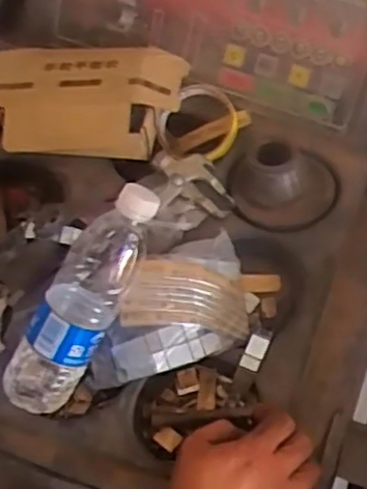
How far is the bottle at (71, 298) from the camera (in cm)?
59.3
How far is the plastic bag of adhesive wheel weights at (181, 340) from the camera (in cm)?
63.4
